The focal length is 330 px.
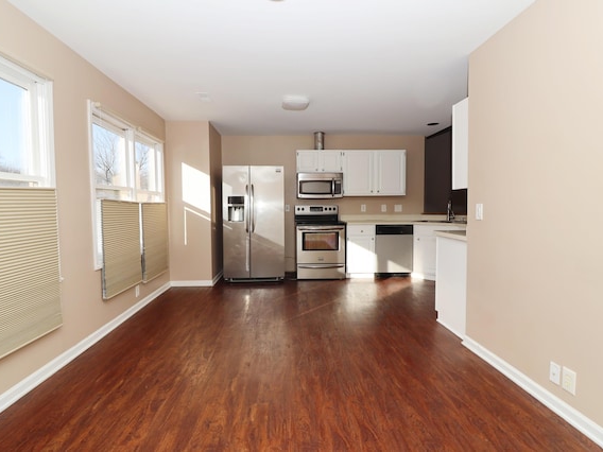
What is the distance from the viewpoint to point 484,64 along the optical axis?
8.45 ft

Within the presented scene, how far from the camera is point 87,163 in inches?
109

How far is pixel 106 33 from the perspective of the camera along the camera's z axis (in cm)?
234

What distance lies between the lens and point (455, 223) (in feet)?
16.2

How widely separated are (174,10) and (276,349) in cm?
256

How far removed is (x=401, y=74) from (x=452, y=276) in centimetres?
198

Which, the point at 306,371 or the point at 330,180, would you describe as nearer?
the point at 306,371

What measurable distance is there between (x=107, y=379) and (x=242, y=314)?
1531 millimetres

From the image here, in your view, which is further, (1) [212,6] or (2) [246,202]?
(2) [246,202]

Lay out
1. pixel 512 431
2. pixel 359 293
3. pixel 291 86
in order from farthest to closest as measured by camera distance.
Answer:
1. pixel 359 293
2. pixel 291 86
3. pixel 512 431

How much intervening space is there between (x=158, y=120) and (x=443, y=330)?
14.1ft

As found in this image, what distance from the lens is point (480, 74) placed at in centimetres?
262

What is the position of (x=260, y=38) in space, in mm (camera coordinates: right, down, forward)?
(-311, -1411, 2453)

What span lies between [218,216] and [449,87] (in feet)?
12.2

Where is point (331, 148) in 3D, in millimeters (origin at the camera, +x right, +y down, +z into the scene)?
(532, -1394, 5859)

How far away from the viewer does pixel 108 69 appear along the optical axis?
2938mm

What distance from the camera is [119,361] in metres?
2.47

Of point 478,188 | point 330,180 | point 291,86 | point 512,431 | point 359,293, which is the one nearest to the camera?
point 512,431

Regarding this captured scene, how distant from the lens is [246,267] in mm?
5109

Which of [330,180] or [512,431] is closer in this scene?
[512,431]

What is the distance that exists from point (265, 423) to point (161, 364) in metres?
1.08

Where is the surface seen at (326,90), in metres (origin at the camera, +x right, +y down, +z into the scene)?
(0.27, -1.47, 3.57)

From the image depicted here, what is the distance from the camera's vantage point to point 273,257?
5.15 metres
